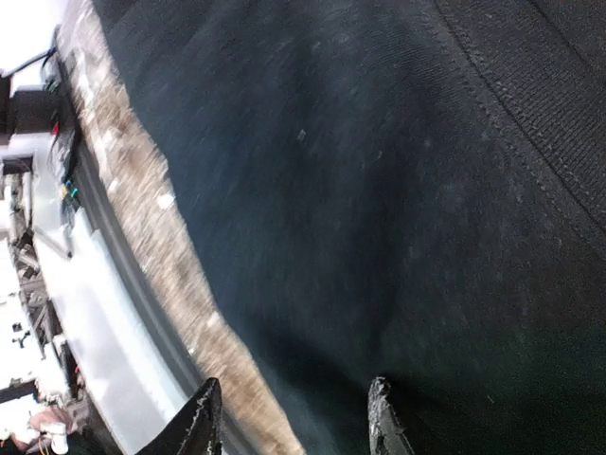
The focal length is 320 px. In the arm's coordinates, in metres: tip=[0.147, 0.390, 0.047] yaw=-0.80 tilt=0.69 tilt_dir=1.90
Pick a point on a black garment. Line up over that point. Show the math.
Black garment: pixel (388, 163)
Going straight down, the gripper lands at: (319, 373)
Error right in the picture ≈ 0.021 m
Error up in the picture ≈ 0.069 m
Picture right, in the arm's axes = (cos(yaw), sin(yaw)) = (cos(-0.80), sin(-0.80)) = (0.697, -0.717)
Picture up, in the arm's axes = (-sin(yaw), cos(yaw)) = (0.717, 0.697)
Move = error right × picture right + error up × picture up = 0.021 × (0.697, -0.717) + 0.069 × (0.717, 0.697) = (0.064, 0.033) m
Goal = tip + move = (0.147, 0.390) + (0.064, 0.033) = (0.211, 0.423) m
Distance to move = √(0.064² + 0.033²) = 0.072 m
Lined up to begin with (within 0.02 m)? 0.072 ≥ 0.02, so no
